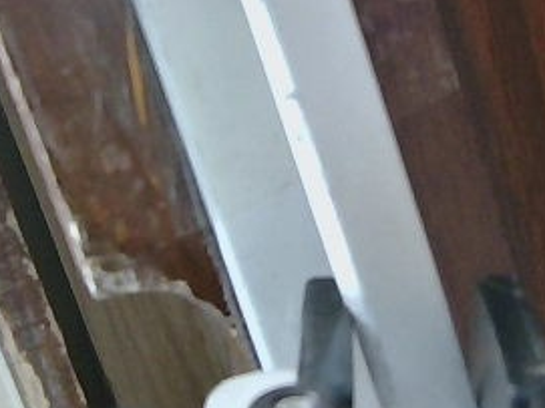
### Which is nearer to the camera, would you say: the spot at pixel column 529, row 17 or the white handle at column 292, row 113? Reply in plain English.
Of the spot at pixel column 529, row 17 and the white handle at column 292, row 113, the lower depth value goes to the white handle at column 292, row 113.

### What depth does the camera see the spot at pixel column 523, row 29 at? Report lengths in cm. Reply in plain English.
The camera sees the spot at pixel column 523, row 29 at a depth of 25.5 cm.

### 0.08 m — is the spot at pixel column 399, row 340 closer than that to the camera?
No

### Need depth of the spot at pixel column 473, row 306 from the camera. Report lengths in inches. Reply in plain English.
The camera sees the spot at pixel column 473, row 306 at a depth of 5.9 in.

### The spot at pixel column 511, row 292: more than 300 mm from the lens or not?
No

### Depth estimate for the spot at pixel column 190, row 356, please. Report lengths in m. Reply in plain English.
The camera sees the spot at pixel column 190, row 356 at a depth of 0.219 m.

